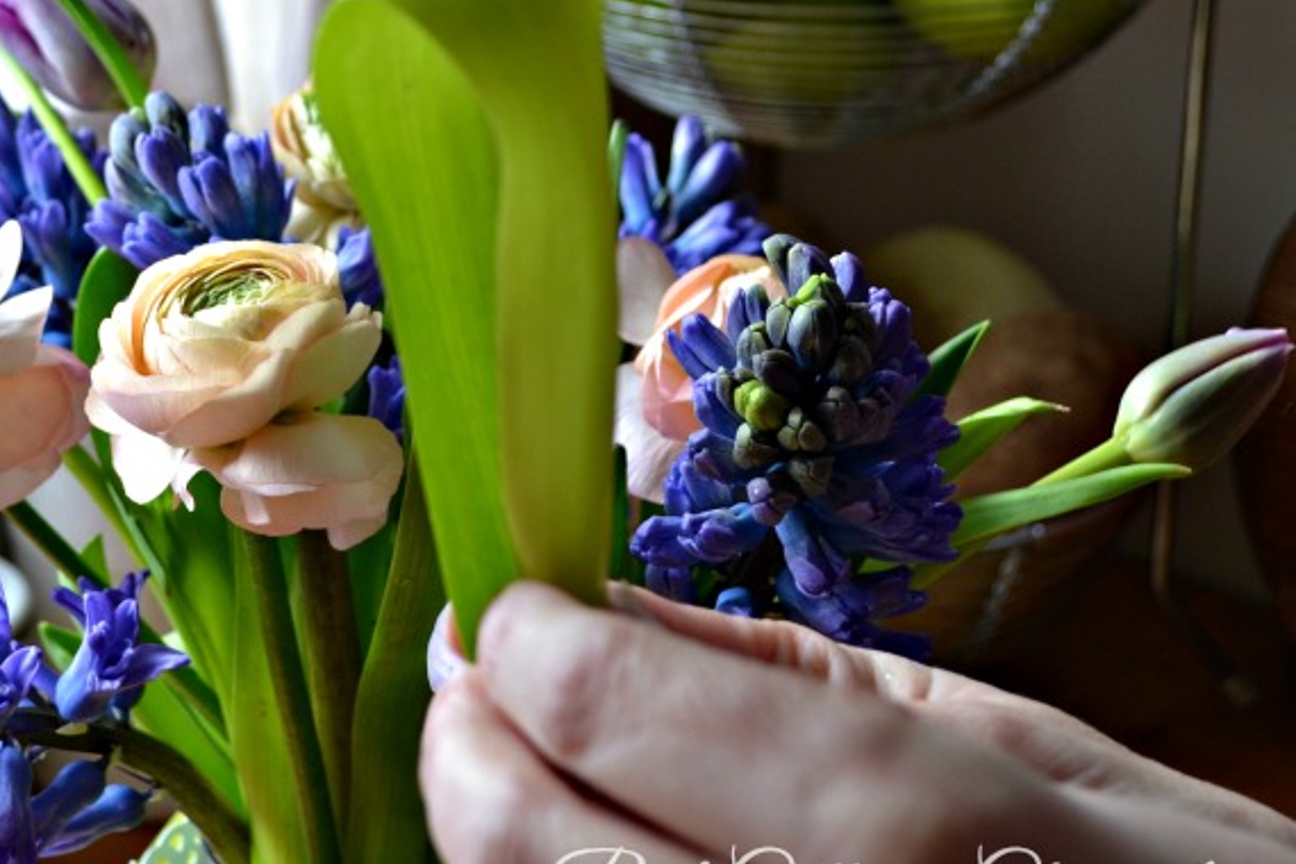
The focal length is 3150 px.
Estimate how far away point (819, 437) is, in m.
0.62
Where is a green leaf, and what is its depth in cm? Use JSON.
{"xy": [492, 233], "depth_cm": 54.3}
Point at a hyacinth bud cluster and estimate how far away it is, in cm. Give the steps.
Pixel: (806, 458)
Edge pixels: (792, 617), (819, 253)
Size in pixels = sqrt((819 - 792)^2 + (617 - 253)^2) = 365 px
True size ≈ 7.3 cm
Distance from the camera = focal length * true size / size in pixels = 3150 * 7.3 / 365 = 63.0 cm
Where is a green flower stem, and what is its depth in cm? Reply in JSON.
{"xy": [396, 726], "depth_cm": 67.0}
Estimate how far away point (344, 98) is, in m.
0.53
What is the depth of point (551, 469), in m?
0.54
